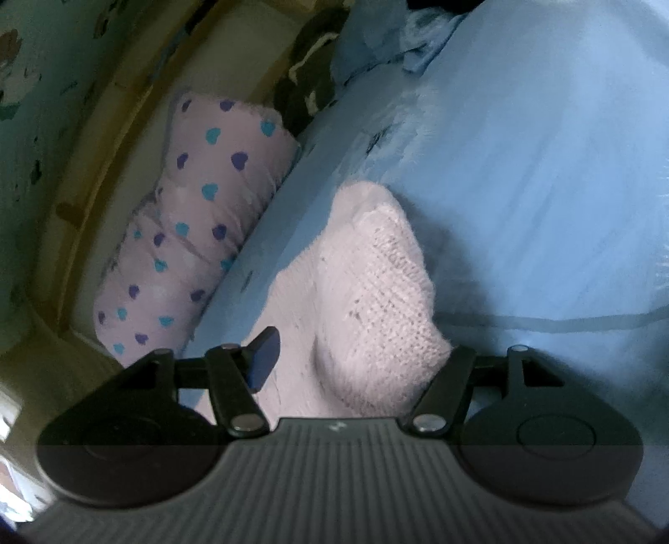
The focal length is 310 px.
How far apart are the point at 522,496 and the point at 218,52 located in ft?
4.88

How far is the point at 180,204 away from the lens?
701mm

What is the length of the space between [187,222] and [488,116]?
0.72 meters

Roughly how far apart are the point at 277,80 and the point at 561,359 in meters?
1.32

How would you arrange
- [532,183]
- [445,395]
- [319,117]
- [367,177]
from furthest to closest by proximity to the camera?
[319,117] → [367,177] → [532,183] → [445,395]

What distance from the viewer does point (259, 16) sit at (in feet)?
3.39

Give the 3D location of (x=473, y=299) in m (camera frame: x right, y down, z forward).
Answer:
(0.058, 0.017, 0.126)

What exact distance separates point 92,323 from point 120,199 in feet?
2.34

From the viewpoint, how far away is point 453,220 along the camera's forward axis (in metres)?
0.16

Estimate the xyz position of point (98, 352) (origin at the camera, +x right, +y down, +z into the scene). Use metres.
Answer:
(-1.310, 0.505, 1.265)

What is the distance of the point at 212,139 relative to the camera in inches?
26.57

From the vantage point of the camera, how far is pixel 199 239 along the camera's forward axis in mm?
726

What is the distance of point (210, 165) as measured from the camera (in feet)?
2.25

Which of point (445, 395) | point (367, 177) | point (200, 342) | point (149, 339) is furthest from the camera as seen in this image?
point (149, 339)

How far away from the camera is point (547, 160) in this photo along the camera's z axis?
120 millimetres

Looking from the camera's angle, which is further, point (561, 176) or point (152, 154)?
point (152, 154)

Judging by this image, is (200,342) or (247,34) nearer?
(200,342)

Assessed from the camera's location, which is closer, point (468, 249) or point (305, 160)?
point (468, 249)

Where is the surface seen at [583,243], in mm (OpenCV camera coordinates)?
(90, -6, 89)

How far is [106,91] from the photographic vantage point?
0.93m

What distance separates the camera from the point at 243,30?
1041 millimetres

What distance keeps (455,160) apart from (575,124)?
89 mm

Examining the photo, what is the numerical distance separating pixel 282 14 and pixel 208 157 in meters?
0.93
